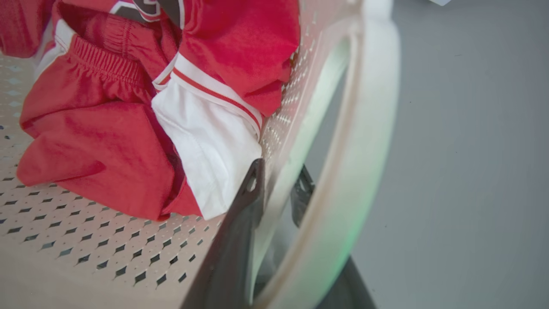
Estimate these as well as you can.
Measure the straight-line distance from the surface at (137, 87) to the surface at (148, 90). (in centimeters) Format: JSON
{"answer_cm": 1.0}
What depth would a depth sensor at the camera report for the surface at (148, 90)? (in centimeters) Format: JSON
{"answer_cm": 19.5}
Would you say the surface at (134, 60) sits under 31 cm away from the camera? Format: JSON
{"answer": true}
Estimate how far the surface at (106, 192) lies from the surface at (134, 60) in the physical scene. (in centimeters) Format: JSON
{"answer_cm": 12.1}
what is distance of the surface at (205, 101) to the camera
(in centimeters) Format: JSON
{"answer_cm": 17.0}
What's the depth of the surface at (137, 87) in this frame? (in centimeters) Format: JSON
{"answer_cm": 18.9}
How far apart are the surface at (205, 101) and the surface at (101, 134) in real space, point to point? (in centimeters) Format: JSON
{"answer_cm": 10.0}
